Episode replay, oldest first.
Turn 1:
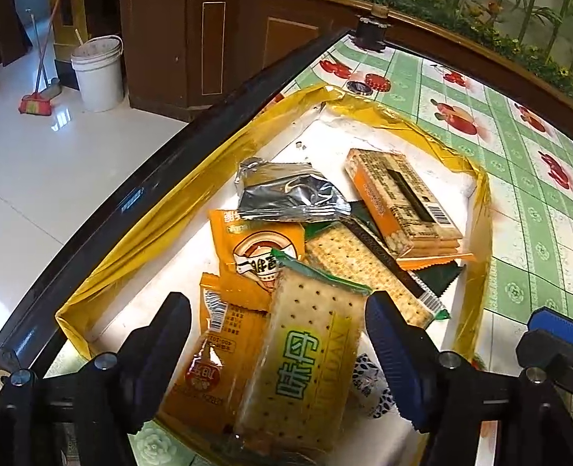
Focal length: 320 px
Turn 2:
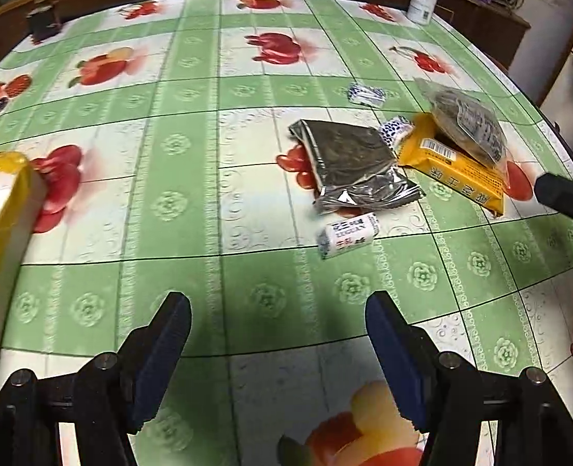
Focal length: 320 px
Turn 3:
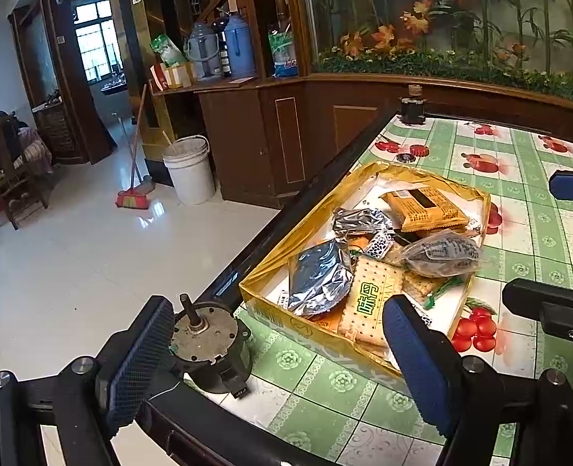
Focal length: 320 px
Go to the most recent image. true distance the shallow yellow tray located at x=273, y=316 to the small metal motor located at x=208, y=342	6.9 cm
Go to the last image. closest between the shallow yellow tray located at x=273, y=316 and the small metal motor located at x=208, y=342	the small metal motor
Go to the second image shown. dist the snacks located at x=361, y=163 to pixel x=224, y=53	22.6 cm
